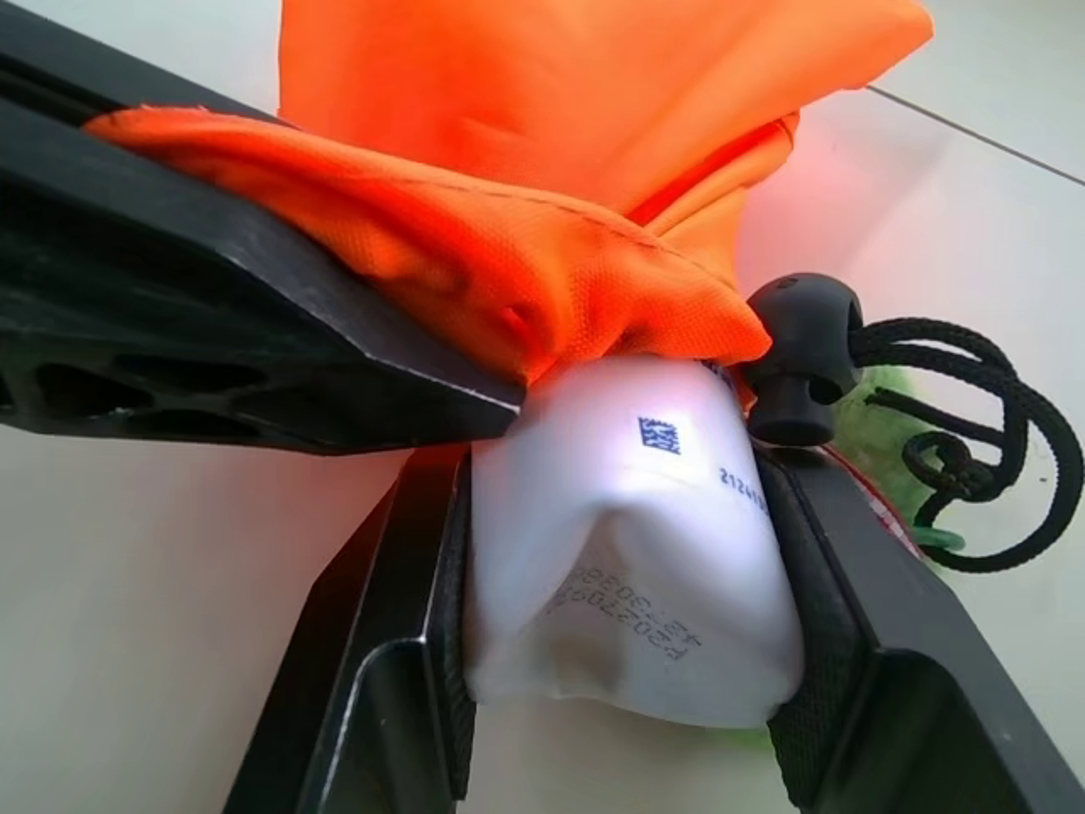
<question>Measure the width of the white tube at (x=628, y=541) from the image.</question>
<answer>0.030 m</answer>
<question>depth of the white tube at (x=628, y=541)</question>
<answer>0.062 m</answer>
